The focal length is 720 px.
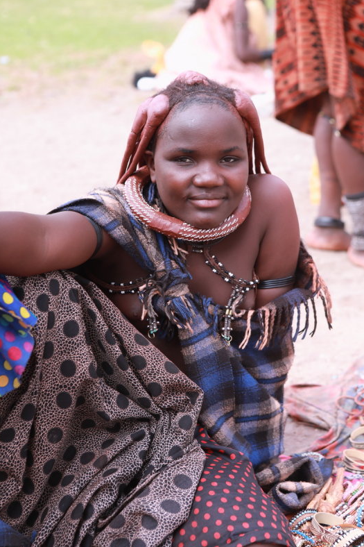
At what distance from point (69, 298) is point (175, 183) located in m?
0.42

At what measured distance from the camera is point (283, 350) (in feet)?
7.63

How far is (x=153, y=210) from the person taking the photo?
199 cm

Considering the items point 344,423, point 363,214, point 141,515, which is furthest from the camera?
point 363,214

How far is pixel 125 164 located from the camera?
2.16 meters

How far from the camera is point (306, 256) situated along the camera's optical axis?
2303 mm

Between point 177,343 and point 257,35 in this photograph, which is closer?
point 177,343

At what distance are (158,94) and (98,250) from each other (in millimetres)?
487

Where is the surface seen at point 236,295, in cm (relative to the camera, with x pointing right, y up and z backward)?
(16, -7, -217)

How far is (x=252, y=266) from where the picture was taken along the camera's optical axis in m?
2.22

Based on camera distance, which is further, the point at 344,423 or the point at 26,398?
the point at 344,423

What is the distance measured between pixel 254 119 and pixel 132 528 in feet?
3.81

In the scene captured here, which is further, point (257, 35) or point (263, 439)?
point (257, 35)

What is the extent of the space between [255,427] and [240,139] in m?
0.93

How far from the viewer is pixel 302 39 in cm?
407

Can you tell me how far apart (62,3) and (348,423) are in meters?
17.9

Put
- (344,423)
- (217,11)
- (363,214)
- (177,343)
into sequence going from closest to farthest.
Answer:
(177,343) < (344,423) < (363,214) < (217,11)

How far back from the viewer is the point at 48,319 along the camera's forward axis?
1846mm

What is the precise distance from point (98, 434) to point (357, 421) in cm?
125

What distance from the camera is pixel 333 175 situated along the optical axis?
472 centimetres

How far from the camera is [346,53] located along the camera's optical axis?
403cm

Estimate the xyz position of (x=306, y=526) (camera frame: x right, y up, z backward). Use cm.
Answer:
(38, -76, -218)

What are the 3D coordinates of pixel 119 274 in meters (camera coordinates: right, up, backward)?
(-0.18, 0.00, -2.08)
